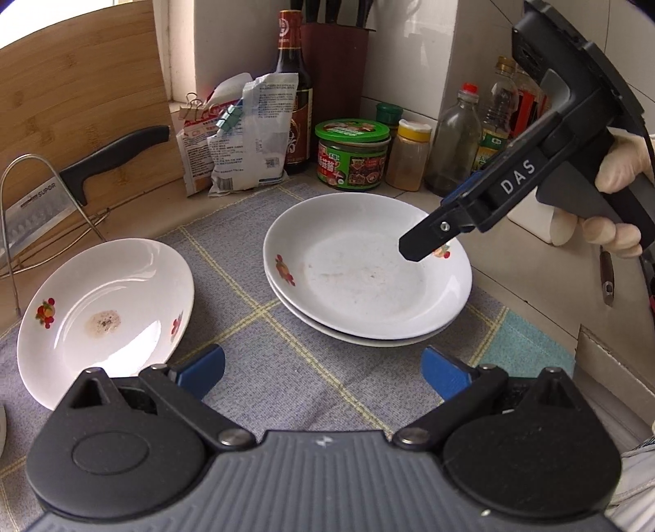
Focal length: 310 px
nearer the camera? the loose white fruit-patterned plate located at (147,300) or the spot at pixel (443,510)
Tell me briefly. Pretty sure it's the spot at pixel (443,510).
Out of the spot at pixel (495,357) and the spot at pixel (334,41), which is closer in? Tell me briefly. The spot at pixel (495,357) is nearer the lens.
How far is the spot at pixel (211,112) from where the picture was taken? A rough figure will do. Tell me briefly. 0.35 m.
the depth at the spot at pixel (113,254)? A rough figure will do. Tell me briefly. Maybe 0.25 m.
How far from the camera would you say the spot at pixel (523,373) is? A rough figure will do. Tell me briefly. Maybe 0.21 m.
